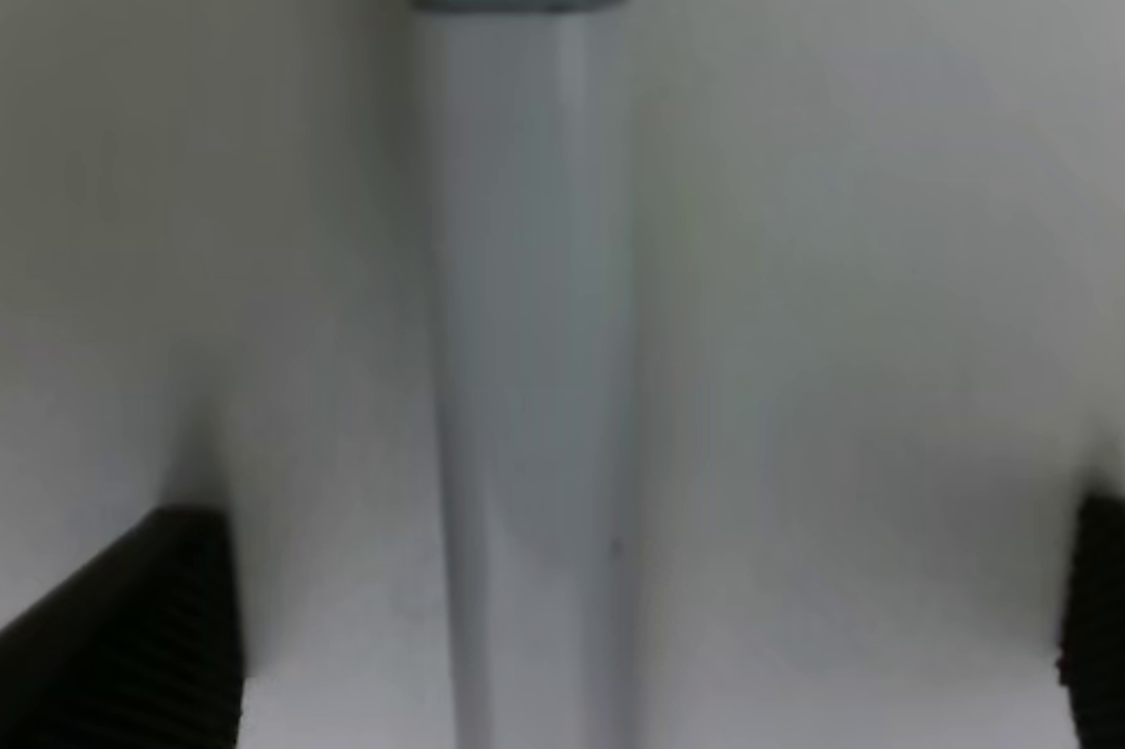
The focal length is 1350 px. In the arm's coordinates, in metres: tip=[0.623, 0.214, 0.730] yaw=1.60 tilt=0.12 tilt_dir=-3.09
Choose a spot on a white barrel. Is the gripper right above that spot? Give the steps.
White barrel: at (533, 351)
Where the gripper would land: (646, 551)
Error right in the image ≈ -0.009 m
Error up in the image ≈ 0.024 m
Image right, in the arm's axes = (cos(yaw), sin(yaw)) = (cos(1.60), sin(1.60)) = (-0.029, 1.000)
Image up, in the arm's axes = (-sin(yaw), cos(yaw)) = (-1.000, -0.029)
Move = error right × image right + error up × image up = -0.009 × (-0.029, 1.000) + 0.024 × (-1.000, -0.029) = (-0.024, -0.010) m
Goal = tip + move = (0.623, 0.214) + (-0.024, -0.010) = (0.599, 0.204) m
Distance to move = √((-0.024)² + (-0.010)²) = 0.026 m
Lined up (within 0.02 m)? 0.026 ≥ 0.02, so no
